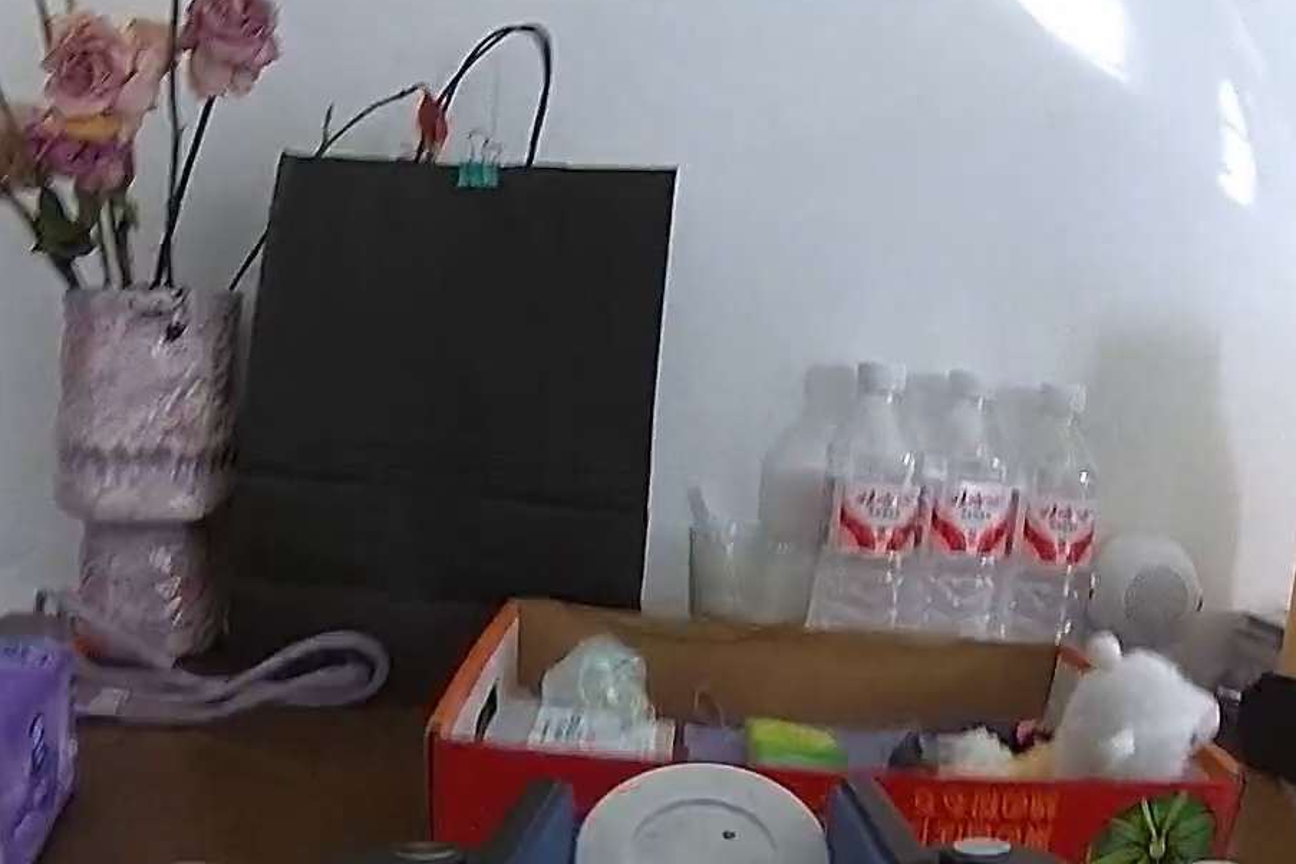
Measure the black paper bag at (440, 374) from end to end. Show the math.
Real size ≈ 32.1 cm
Edge pixels: (414, 697), (458, 165)
Size in the image = √((458 − 414)² + (697 − 165)²) = 534 px
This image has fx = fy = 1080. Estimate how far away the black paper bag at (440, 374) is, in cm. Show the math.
Depth = focal length × real size ÷ size in the image = 1080 × 32.1 ÷ 534 = 64.9 cm
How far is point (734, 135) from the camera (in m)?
0.699
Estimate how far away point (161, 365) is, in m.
0.597
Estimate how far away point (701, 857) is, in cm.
14.0
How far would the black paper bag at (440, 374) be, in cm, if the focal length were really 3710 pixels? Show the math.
Depth = focal length × real size ÷ size in the image = 3710 × 32.1 ÷ 534 = 223.0 cm
